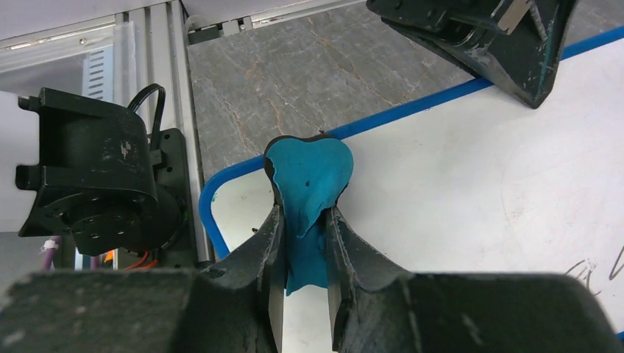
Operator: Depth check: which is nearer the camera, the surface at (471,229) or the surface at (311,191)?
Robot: The surface at (311,191).
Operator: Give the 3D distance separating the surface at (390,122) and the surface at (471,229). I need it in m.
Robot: 0.080 m.
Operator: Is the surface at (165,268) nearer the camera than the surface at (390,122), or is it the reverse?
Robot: The surface at (390,122).
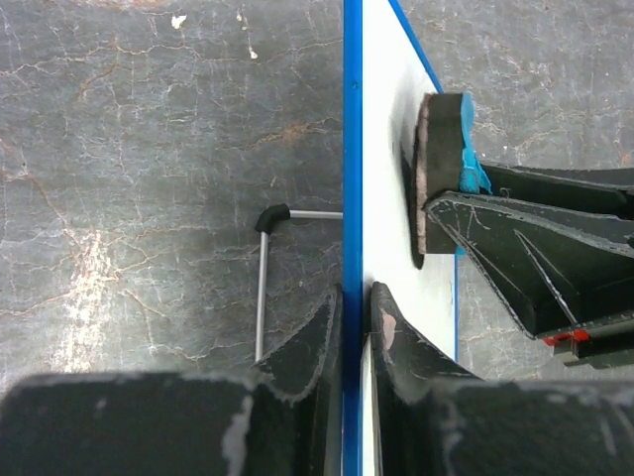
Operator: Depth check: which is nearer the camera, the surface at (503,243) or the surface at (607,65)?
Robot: The surface at (503,243).
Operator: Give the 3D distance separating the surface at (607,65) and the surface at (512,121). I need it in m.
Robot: 0.151 m.
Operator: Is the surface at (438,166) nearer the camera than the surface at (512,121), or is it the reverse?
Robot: The surface at (438,166).
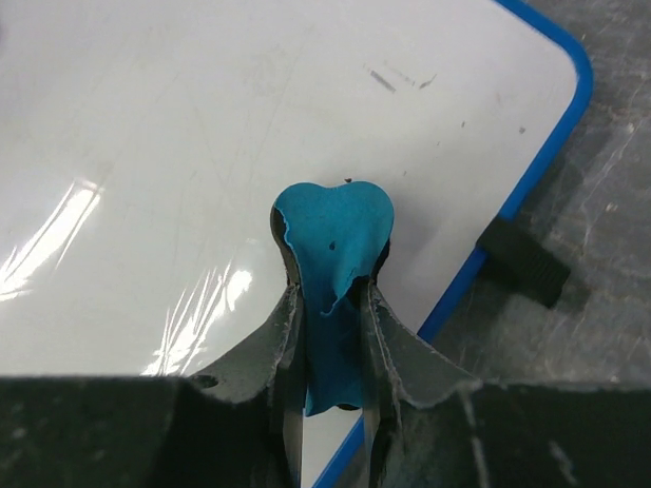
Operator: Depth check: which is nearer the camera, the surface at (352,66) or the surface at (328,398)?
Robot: The surface at (328,398).
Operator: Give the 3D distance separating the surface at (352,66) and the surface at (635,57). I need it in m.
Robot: 0.117 m.
